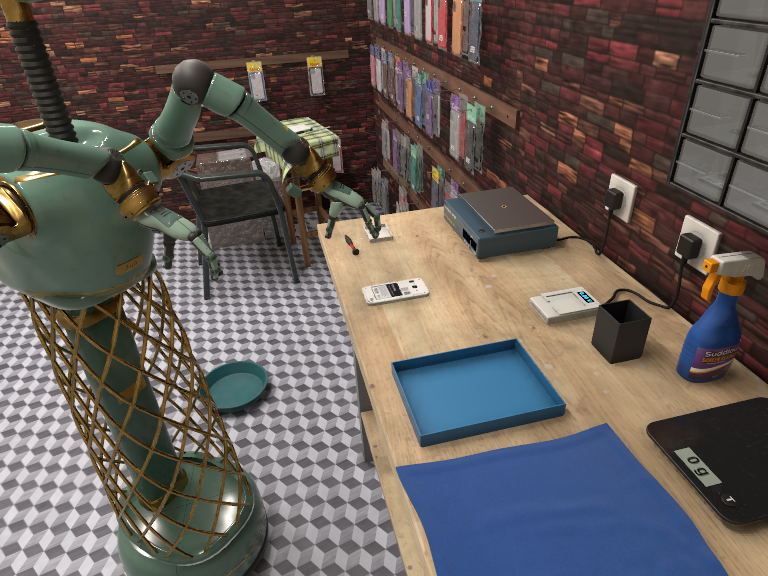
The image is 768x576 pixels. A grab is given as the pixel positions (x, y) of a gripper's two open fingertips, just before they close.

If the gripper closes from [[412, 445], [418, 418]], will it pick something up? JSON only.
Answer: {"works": false, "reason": "off_balance"}

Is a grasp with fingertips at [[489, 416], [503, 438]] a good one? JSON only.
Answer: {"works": true}

